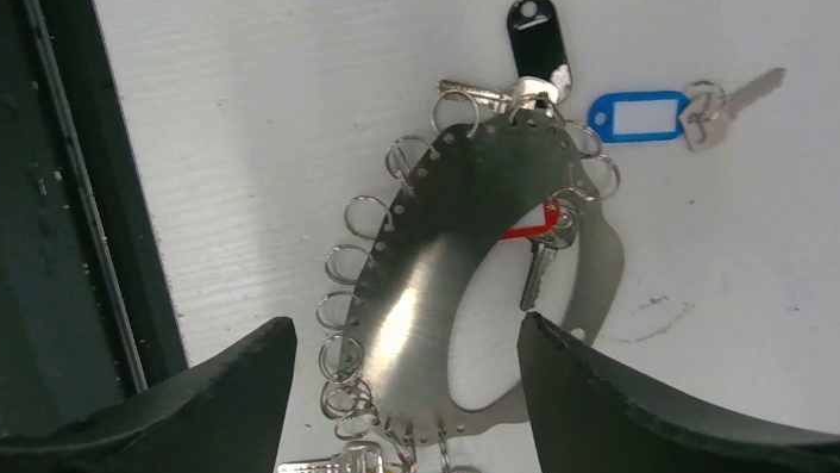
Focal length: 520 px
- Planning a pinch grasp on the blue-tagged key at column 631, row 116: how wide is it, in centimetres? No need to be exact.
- The blue-tagged key at column 631, row 116: about 2 centimetres.
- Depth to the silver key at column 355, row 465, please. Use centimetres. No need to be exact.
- I'd estimate 27 centimetres.
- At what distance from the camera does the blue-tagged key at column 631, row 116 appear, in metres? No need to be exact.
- The depth is 0.24 metres.
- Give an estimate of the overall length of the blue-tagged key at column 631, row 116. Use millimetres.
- 42 millimetres, roughly.
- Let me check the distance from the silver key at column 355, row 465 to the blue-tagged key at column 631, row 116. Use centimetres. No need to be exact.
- Close to 22 centimetres.
